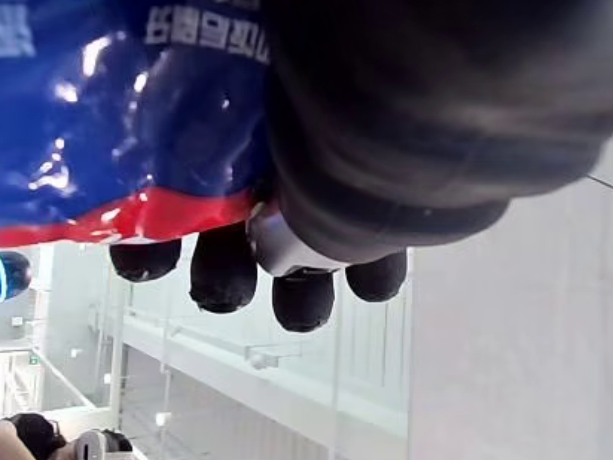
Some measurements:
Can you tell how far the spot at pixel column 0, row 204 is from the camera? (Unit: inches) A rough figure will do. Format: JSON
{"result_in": 3}
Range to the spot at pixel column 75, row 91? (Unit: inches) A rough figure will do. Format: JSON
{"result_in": 3}
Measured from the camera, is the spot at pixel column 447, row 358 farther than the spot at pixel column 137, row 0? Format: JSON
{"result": true}
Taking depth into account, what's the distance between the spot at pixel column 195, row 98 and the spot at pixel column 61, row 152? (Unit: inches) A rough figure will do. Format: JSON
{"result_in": 1}
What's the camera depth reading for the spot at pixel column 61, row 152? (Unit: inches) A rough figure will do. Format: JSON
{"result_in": 3}
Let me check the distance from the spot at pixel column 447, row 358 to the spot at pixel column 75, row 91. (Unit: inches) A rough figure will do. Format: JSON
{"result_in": 33}
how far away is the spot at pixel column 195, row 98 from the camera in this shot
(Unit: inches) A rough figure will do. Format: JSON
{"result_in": 3}
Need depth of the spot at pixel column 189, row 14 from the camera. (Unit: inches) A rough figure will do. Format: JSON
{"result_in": 3}
